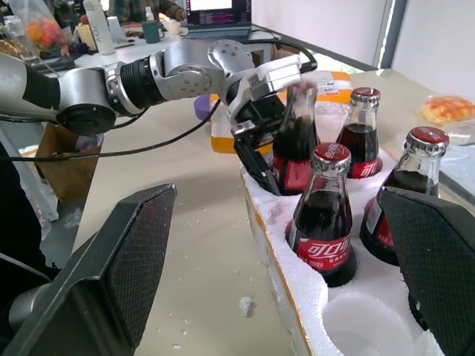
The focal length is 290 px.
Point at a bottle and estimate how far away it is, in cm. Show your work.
Location: (322, 216)
Edge pixels: (293, 216), (351, 213)
Size in pixels = √((351 − 293)² + (216 − 213)²) = 58 px
True size ≈ 4.6 cm
Distance from the camera = focal length × true size ÷ size in pixels = 290 × 4.6 ÷ 58 = 23.0 cm
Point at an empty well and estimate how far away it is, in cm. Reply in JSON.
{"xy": [363, 326], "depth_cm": 21.0}
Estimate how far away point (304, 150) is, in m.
0.291
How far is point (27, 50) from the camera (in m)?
1.227
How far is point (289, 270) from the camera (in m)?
0.230
